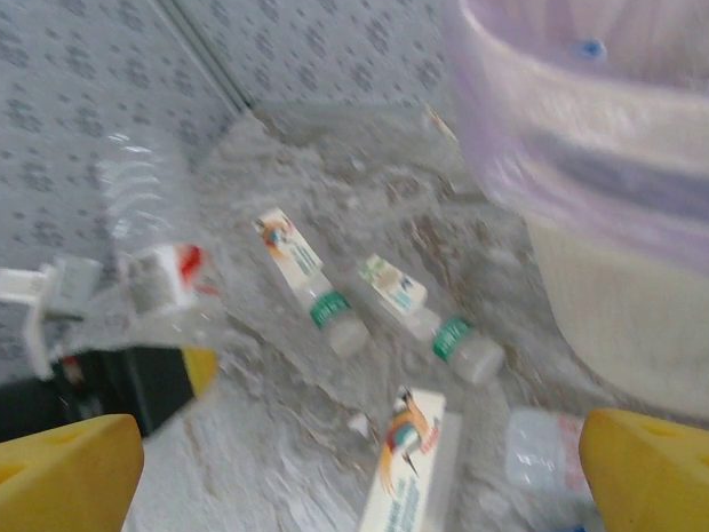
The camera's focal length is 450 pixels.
<question>Which is the far one, point (165, 20) or the bin wall located at (630, 322)?</question>
<answer>point (165, 20)</answer>
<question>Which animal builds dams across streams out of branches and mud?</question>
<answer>The beaver</answer>
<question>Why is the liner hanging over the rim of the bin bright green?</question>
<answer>It isn't green; it's pale purple</answer>
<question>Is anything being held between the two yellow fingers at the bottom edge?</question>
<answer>No, nothing</answer>
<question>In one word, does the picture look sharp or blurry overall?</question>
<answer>Blurry</answer>
